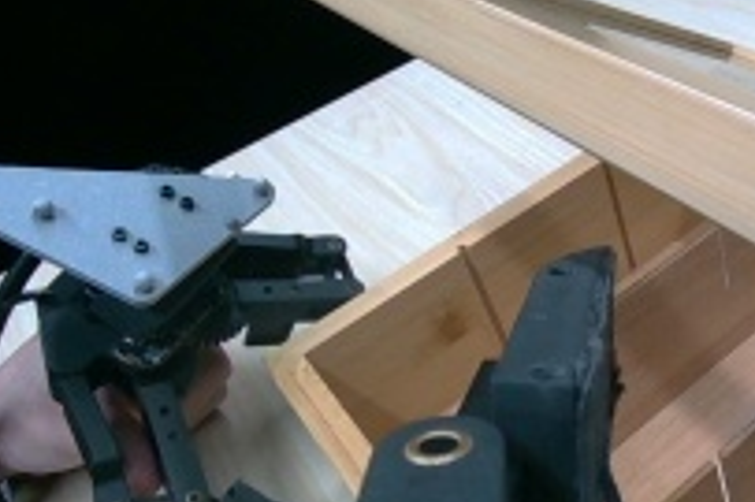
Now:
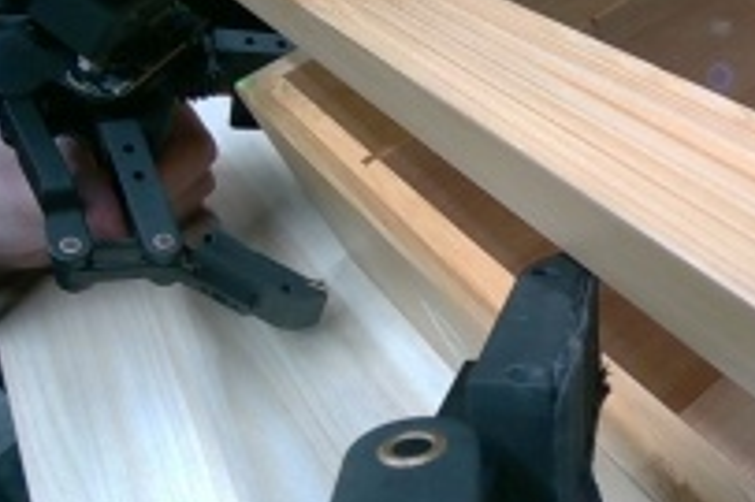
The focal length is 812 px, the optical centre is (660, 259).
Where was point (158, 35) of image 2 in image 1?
[194, 305]
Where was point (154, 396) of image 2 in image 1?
out of view
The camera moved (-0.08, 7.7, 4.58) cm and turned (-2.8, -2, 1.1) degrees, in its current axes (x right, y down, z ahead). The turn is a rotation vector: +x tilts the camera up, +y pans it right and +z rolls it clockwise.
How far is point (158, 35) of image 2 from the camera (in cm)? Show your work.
In image 1: (194, 305)
Lens distortion: small
With the camera's turn undone = (194, 305) rotated by (2.8, 2, -1.1) degrees = (232, 273)
Shift in y = 273 - 35 = 238 px
Pixels from centre = 273 - 259 = 14 px
Depth = (focal length × move down - pixels from centre × move ahead) / shift = (812 × 7.7 - 14 × 4.58) / 238 = (6252.4 - 64.12) / 238 = 6188.28 / 238 = 26.0 cm
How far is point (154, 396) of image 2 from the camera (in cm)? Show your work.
In image 1: out of view, so can't triangulate
Estimated depth ≈ 26.5 cm
